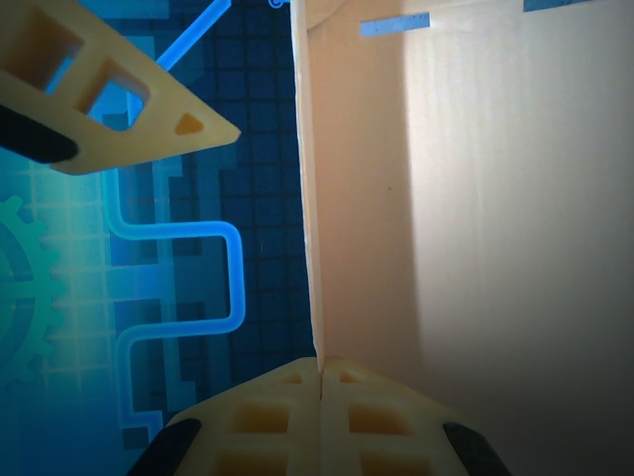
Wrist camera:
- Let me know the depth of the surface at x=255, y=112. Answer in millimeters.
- 456 mm.
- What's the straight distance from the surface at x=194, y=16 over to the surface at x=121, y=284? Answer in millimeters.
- 323 mm.
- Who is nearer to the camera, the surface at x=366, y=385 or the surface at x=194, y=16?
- The surface at x=366, y=385.
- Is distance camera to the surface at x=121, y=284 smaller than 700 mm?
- Yes.
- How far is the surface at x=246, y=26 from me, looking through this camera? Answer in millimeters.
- 453 mm.
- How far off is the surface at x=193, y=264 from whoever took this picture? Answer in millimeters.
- 453 mm.
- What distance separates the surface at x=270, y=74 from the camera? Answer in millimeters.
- 457 mm.
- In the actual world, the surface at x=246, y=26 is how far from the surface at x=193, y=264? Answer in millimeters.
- 288 mm.
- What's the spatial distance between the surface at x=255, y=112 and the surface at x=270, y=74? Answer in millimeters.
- 49 mm.
